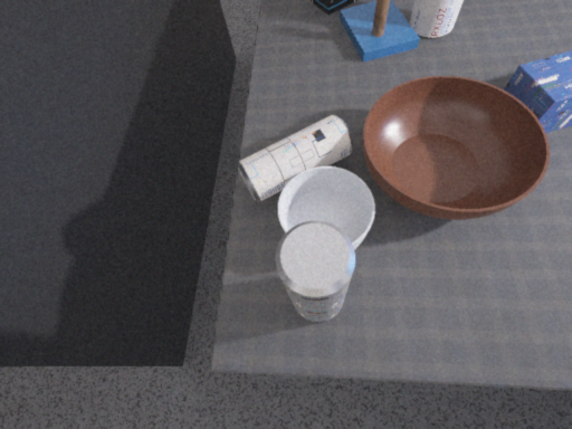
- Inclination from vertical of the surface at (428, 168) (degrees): 90
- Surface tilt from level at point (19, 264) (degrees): 90
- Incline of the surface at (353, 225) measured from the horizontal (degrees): 0
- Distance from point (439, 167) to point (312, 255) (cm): 25
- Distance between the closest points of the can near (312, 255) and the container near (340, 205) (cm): 1
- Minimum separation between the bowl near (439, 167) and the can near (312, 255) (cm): 10
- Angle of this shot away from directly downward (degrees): 27
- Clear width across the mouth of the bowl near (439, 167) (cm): 18
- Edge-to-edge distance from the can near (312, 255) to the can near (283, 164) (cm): 10
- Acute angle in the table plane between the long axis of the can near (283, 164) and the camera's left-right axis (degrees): 28
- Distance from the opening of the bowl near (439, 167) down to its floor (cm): 6
